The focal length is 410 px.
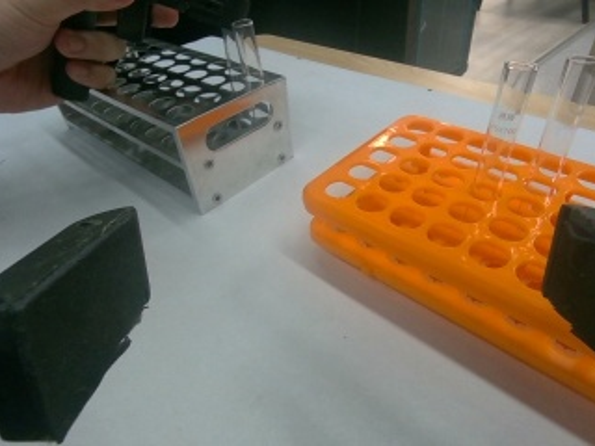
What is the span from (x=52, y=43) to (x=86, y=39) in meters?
0.033

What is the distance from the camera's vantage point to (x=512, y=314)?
17.1 centimetres

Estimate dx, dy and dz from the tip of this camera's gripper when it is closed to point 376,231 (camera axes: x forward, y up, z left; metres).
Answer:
(0.098, 0.002, -0.027)

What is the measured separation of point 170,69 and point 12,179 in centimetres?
17.6

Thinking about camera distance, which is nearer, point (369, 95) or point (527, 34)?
point (369, 95)

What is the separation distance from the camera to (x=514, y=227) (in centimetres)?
19.9

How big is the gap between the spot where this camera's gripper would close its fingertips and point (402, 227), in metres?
0.113

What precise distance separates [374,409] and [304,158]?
224 millimetres

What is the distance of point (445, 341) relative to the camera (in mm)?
208

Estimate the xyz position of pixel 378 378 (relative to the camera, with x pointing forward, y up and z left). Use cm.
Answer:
(19.6, -7.6, -4.0)

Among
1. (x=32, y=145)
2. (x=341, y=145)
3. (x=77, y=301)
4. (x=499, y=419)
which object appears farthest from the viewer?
(x=32, y=145)

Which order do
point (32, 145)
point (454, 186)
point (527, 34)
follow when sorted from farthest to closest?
1. point (527, 34)
2. point (32, 145)
3. point (454, 186)

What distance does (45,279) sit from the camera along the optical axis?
0.203 ft

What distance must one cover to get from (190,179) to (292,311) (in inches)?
4.82

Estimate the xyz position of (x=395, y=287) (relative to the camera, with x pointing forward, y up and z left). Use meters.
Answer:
(0.222, -0.036, -0.054)

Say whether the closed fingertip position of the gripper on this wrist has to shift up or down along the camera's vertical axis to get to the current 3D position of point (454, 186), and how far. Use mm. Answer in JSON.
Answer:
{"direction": "up", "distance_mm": 28}

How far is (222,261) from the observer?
269 millimetres

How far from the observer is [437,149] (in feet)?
0.923

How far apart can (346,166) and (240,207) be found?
97 millimetres

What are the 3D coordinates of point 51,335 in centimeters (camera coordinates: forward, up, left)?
(6.2, -1.7, 3.7)

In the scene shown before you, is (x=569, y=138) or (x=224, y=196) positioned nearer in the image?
(x=569, y=138)

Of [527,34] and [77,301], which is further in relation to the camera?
[527,34]

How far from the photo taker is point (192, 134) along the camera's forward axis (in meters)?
0.273

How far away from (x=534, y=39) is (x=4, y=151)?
2.965 meters

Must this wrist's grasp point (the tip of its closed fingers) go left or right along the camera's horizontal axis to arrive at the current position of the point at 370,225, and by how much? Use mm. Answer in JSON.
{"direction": "right", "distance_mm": 25}

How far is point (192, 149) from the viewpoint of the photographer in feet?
0.911

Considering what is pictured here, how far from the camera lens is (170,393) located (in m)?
0.201
